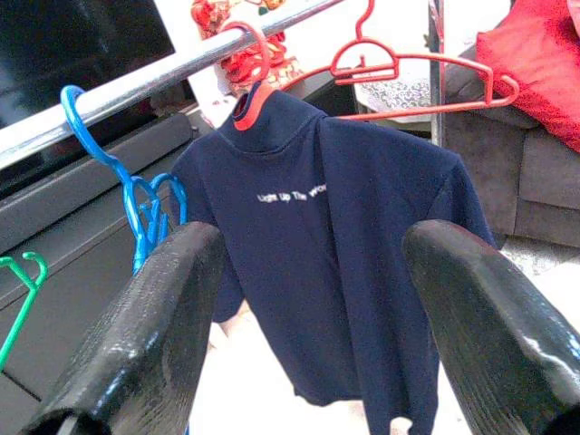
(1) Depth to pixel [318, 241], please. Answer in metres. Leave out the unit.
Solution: 0.445
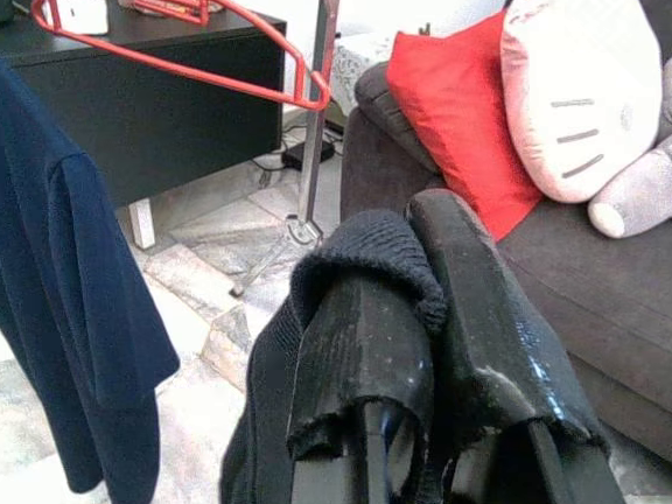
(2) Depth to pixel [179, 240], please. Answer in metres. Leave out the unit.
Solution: 1.302
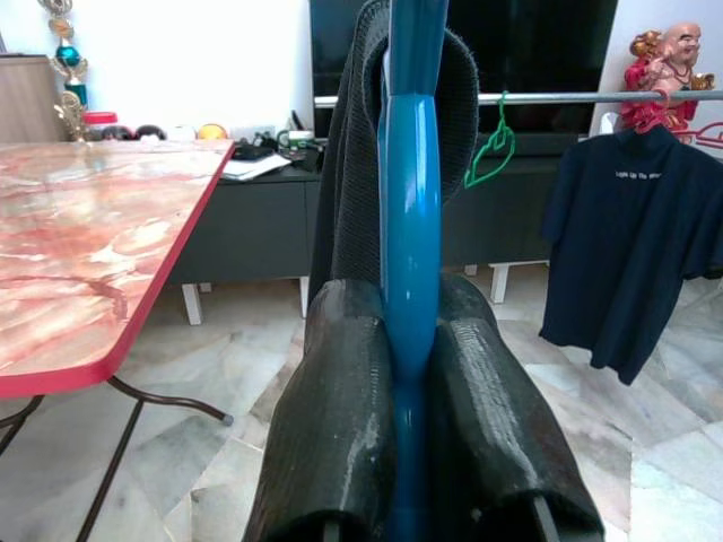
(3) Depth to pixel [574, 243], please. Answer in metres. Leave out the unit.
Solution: 1.184
